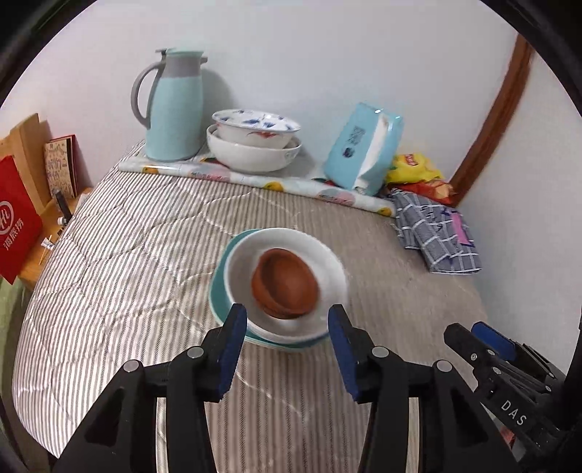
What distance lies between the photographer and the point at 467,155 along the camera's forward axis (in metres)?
0.518

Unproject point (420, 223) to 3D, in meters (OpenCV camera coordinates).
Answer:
(0.266, -0.061, 0.389)

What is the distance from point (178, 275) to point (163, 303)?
4.3cm

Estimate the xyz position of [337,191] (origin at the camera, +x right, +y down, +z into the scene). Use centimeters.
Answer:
(9.8, -12.3, 42.5)

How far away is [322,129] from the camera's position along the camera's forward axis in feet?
1.648

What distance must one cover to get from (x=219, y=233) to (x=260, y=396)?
0.229 m

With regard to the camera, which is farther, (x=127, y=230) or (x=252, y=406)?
(x=127, y=230)

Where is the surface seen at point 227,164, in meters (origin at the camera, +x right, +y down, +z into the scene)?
(-0.112, -0.165, 0.383)

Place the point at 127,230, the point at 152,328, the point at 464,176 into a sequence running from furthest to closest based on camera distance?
the point at 464,176
the point at 127,230
the point at 152,328

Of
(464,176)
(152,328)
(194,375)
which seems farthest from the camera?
(464,176)

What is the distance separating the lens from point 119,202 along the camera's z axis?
30.1 centimetres

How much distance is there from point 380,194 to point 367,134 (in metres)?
0.173

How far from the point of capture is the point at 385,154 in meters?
0.349

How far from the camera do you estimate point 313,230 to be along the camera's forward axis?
37.4 centimetres

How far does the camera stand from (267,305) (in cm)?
20.0

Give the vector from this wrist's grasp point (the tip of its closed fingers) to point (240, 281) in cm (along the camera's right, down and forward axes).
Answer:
(-4.3, -0.9, 7.4)

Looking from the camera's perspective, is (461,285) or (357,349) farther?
(461,285)

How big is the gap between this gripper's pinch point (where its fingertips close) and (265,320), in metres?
0.074

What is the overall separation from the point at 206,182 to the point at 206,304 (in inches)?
9.58

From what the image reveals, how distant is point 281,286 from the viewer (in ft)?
0.766

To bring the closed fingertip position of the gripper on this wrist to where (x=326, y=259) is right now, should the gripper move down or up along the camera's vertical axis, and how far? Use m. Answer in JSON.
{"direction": "up", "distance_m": 0.028}

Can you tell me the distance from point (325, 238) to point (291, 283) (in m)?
0.156

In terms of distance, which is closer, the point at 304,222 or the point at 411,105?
the point at 304,222

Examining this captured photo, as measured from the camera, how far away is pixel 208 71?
0.359m

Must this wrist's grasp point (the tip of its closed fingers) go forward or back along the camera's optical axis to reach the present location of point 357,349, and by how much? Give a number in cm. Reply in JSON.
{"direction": "back", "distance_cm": 5.2}

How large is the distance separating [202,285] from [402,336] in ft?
0.951

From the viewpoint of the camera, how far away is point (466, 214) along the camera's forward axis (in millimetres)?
581
